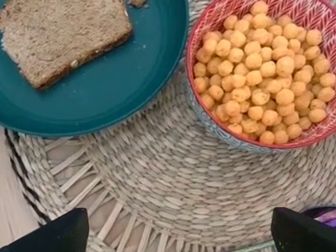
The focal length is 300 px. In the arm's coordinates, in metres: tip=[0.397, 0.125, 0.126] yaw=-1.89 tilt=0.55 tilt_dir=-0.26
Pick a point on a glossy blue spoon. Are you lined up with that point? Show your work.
Glossy blue spoon: pixel (250, 250)
Going straight down, the gripper lands at: (174, 221)
Offset right in the picture ≈ 0.057 m
Offset up in the picture ≈ -0.021 m
Picture right, in the arm's axes = (cos(yaw), sin(yaw)) = (cos(-1.89), sin(-1.89)) = (-0.314, -0.949)
Picture up, in the arm's axes = (-sin(yaw), cos(yaw)) = (0.949, -0.314)
Move = offset right × picture right + offset up × picture up = 0.057 × (-0.314, -0.949) + (-0.021) × (0.949, -0.314) = (-0.038, -0.047) m
Target = tip + move = (0.397, 0.125) + (-0.038, -0.047) = (0.359, 0.078) m
Distance to move = √((-0.038)² + (-0.047)²) = 0.060 m
Lined up (within 0.02 m)? 0.060 ≥ 0.02, so no
